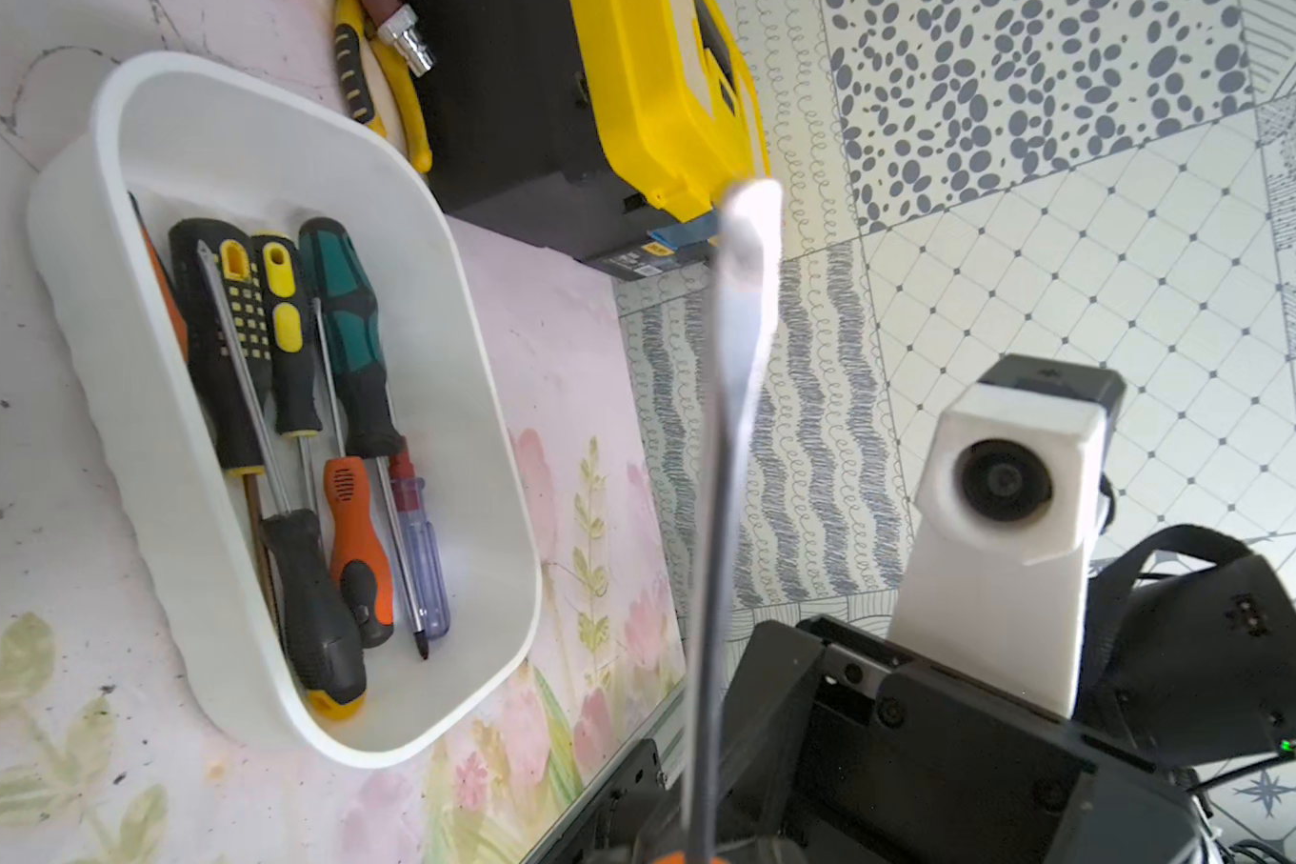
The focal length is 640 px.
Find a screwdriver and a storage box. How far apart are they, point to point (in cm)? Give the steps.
Screwdriver: pixel (324, 649), depth ≈ 27.4 cm
Storage box: pixel (203, 141), depth ≈ 25.0 cm
Gap across the image ≈ 19.3 cm
Depth gap = 27.4 − 25.0 = 2.4 cm
Total distance = √(gap across the image² + depth gap²) = √(19.3² + 2.4²) = 19.4 cm
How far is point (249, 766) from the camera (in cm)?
26.1
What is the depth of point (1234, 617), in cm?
19.8
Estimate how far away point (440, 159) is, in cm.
41.4
